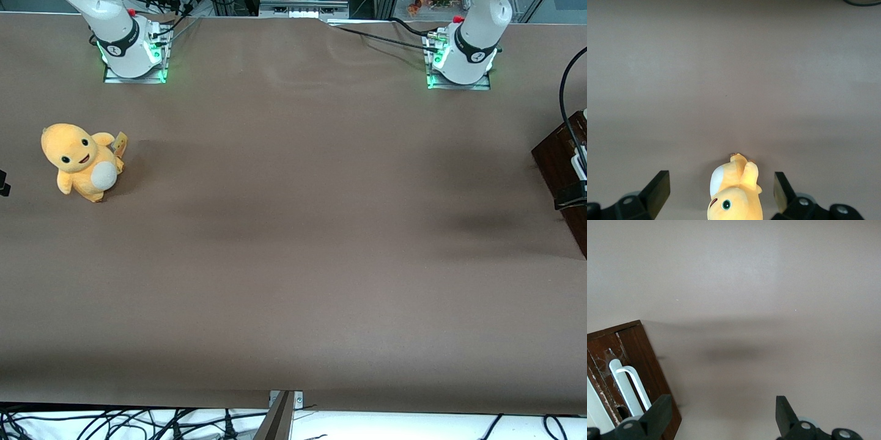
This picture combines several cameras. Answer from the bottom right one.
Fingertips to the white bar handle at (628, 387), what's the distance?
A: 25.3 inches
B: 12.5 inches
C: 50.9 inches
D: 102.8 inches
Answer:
B
